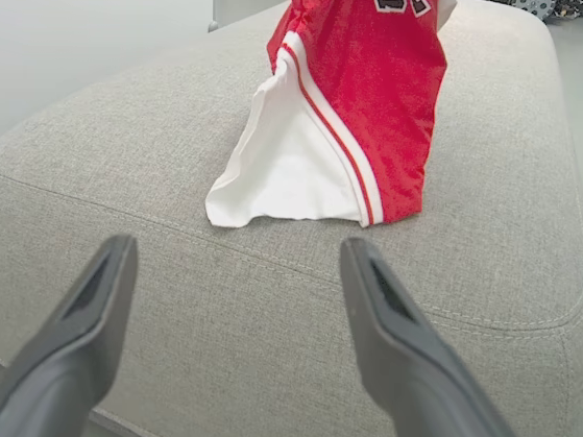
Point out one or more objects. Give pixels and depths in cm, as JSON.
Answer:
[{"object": "seat", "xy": [232, 336], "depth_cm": 35.2}]

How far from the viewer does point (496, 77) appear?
65.7 centimetres

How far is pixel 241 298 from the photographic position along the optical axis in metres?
0.35

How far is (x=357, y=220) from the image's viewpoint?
1.203ft

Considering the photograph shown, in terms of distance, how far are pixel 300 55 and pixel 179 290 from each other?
0.18 meters

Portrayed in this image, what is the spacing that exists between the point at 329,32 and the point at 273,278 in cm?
16.9

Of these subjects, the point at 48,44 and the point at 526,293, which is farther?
the point at 48,44

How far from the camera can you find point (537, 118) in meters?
0.56

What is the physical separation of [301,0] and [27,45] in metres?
0.64

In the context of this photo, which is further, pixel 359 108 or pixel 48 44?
pixel 48 44

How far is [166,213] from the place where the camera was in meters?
0.37

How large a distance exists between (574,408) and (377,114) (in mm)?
230

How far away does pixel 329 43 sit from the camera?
0.35 metres

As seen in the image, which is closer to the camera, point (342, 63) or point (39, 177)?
point (342, 63)

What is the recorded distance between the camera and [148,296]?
0.37 m

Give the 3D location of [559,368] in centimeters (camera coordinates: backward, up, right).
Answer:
(-33.2, -9.3, 16.5)

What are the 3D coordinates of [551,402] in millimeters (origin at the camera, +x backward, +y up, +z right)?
(-332, -114, 161)

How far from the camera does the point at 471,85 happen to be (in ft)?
2.01
